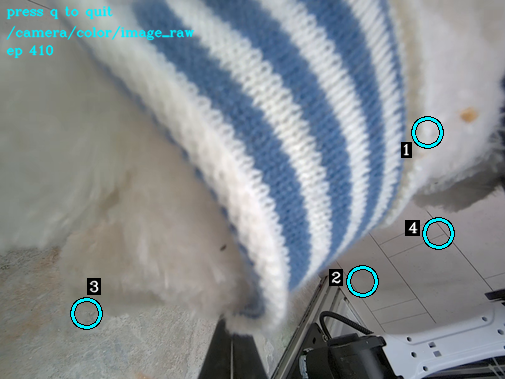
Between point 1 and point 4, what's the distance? 633 millimeters
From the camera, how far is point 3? 229 millimeters
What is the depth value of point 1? 70 millimeters
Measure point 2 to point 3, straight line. 678 millimeters
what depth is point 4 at 555 millimeters
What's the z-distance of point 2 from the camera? 648 millimeters
